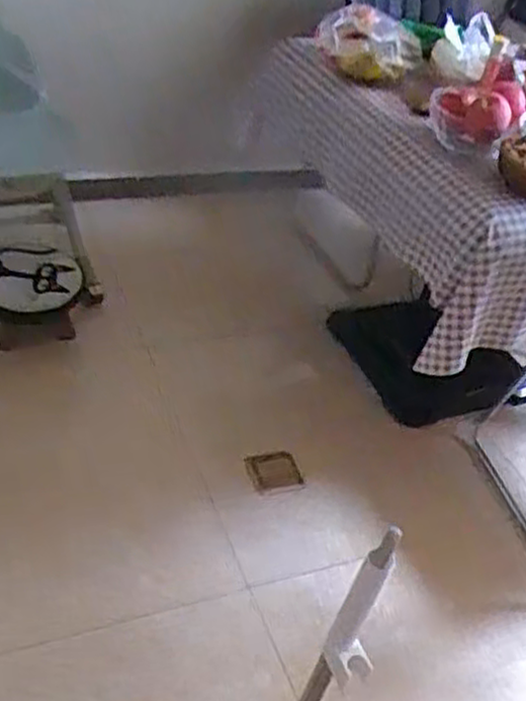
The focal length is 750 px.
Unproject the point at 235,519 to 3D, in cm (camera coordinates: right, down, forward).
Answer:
(-6.9, 42.2, 185.6)

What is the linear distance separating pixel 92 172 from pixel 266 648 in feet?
6.392

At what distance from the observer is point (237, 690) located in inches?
57.93

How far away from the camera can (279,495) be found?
6.242ft

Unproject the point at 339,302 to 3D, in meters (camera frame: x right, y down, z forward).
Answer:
(0.260, -0.160, 2.576)

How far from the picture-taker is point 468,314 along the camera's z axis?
1416 millimetres

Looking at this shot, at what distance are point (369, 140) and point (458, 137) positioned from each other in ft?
1.790

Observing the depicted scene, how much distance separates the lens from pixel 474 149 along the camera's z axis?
154.0 cm

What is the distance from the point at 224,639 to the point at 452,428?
3.403 feet

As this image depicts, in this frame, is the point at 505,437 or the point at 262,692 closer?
the point at 262,692

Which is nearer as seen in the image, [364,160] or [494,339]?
[494,339]

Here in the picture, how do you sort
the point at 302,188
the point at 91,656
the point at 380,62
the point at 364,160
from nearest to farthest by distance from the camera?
the point at 91,656 < the point at 380,62 < the point at 364,160 < the point at 302,188

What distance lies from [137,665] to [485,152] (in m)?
1.238

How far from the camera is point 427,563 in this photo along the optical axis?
2.130 meters

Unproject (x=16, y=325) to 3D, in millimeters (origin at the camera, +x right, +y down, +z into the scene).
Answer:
(-743, -75, 2273)

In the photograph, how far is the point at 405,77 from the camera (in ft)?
6.009

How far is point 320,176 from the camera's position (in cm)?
222.0

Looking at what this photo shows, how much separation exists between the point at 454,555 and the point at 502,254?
1067 millimetres

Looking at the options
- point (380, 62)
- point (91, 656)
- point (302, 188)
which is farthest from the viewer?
point (302, 188)

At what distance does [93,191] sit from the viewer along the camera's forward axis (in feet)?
9.216

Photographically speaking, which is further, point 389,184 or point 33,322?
point 33,322

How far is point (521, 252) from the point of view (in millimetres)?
1387

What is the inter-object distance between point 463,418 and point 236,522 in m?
0.797
